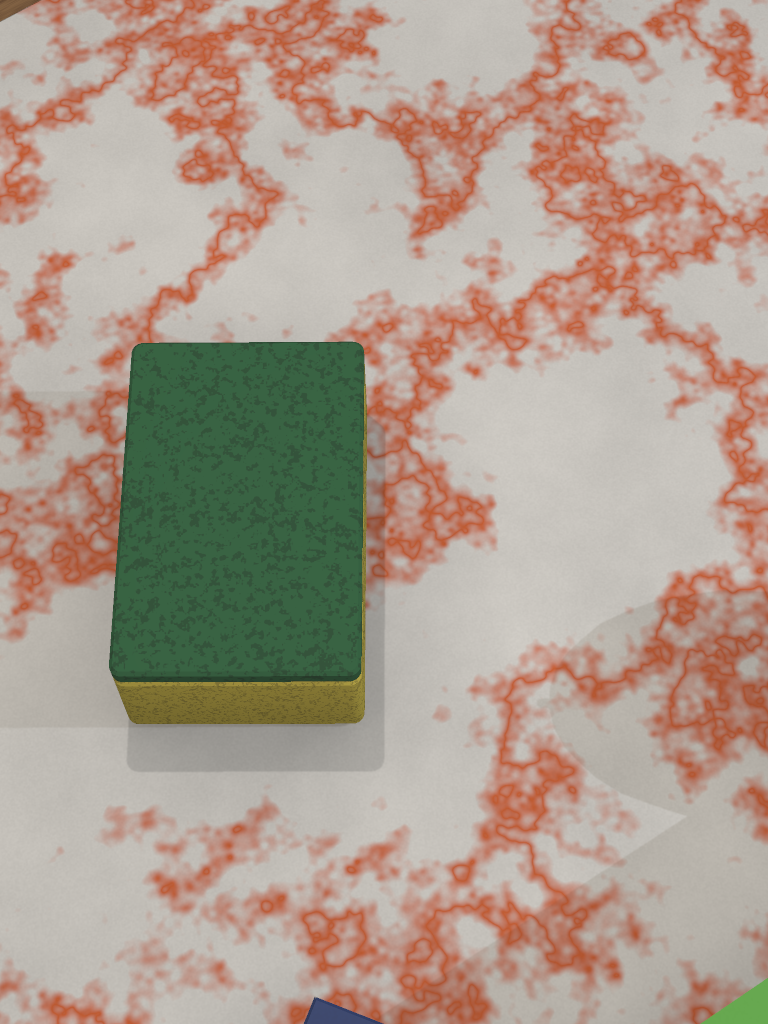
[request] Which is nearer to the camera, would you say: the sponge near (243, 535) or point (716, 249)?
[reply] the sponge near (243, 535)
[request] Checking: how far is point (152, 570) from my camera right now? Round it.
[reply] approx. 20 inches
[request] how far away is point (152, 570) from the sponge near (243, 535)
Round it.
[reply] approx. 1 inch
[request] distance camera point (182, 524)
Round it.
[reply] approx. 20 inches
[request] Could you estimate how far point (127, 942) is from the camera? Round it.
[reply] approx. 20 inches
[request] How far is it from point (311, 376) over to point (19, 906)? Round it.
[reply] approx. 7 inches
[request] how far away is point (182, 524) from point (716, 249)
Round it.
[reply] approx. 8 inches
[request] Estimate how far from the lens point (311, 376) is. Round it.
[reply] approx. 21 inches
